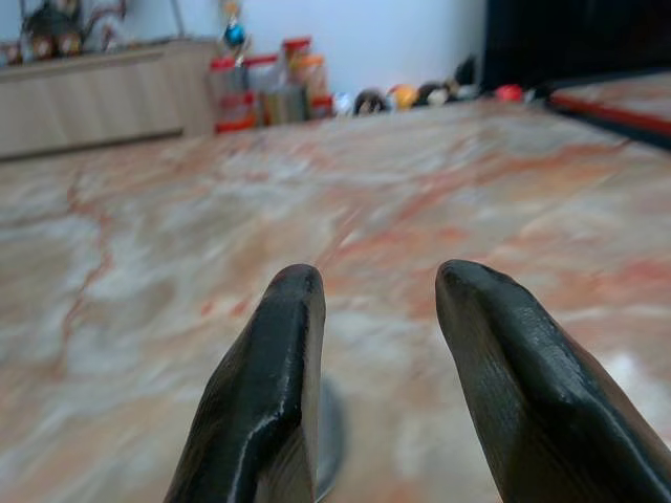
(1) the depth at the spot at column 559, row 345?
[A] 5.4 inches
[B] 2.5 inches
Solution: [B] 2.5 inches
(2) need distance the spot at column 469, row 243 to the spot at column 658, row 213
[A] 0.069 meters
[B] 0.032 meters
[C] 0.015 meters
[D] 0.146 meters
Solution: [D] 0.146 meters
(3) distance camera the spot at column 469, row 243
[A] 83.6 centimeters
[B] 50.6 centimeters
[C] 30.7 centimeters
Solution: [C] 30.7 centimeters
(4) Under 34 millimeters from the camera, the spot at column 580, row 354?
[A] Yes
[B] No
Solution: [B] No
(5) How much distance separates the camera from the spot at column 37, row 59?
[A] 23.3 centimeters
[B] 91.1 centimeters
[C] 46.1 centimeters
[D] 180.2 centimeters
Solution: [B] 91.1 centimeters
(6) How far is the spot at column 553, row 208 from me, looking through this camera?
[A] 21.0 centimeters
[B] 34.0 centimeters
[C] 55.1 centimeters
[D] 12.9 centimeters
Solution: [B] 34.0 centimeters
